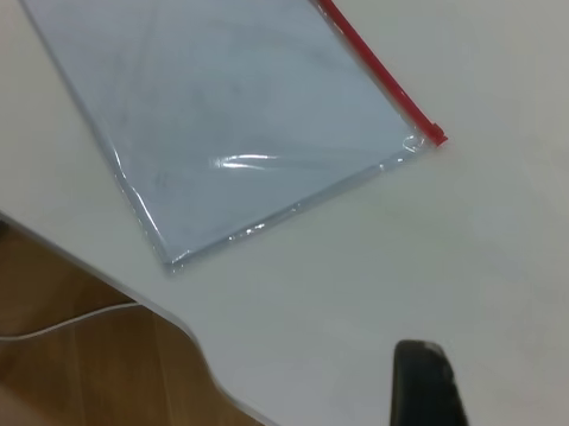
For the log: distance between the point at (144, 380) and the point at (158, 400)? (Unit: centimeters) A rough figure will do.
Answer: 4 cm
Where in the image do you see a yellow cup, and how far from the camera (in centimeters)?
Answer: not found
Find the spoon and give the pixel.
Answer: no spoon in this image
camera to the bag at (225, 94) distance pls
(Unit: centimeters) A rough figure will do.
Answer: 57 cm
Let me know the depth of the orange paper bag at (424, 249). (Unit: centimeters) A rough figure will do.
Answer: not found
